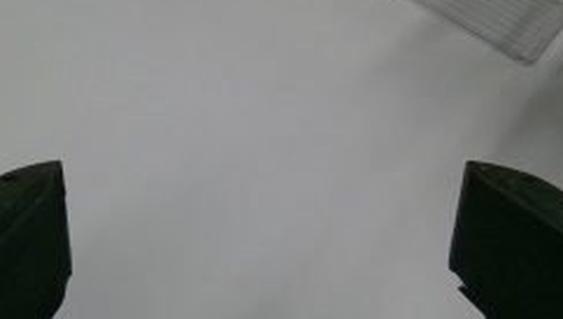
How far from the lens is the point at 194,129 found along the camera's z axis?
0.250m

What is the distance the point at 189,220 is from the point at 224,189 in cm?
2.3

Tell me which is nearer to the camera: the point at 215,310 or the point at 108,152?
the point at 215,310

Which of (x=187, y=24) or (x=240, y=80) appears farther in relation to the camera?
(x=187, y=24)

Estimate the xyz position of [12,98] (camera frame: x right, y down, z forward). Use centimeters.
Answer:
(-13.2, -3.0, 23.6)

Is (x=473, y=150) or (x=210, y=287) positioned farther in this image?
(x=473, y=150)

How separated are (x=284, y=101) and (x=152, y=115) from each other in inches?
2.83

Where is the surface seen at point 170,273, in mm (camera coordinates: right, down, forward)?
(-45, 46, 198)

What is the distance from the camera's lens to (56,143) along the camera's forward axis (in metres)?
0.225

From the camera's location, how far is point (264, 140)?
0.255 m

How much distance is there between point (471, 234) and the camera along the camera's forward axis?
0.318ft

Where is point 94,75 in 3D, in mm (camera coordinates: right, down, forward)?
(-98, -44, 257)

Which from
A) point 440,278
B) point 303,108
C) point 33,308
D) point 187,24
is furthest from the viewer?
point 187,24

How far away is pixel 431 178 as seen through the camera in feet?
0.865

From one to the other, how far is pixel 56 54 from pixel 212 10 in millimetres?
99

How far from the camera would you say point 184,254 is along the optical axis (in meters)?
0.205

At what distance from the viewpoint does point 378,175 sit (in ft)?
0.841

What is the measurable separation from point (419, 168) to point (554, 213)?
18.5cm

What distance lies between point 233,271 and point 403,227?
0.279 ft

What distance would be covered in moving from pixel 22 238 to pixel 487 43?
339 millimetres

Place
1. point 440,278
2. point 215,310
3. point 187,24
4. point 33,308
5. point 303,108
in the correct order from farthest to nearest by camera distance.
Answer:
point 187,24, point 303,108, point 440,278, point 215,310, point 33,308

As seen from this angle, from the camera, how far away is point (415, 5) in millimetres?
361

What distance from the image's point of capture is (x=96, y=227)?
20.4cm
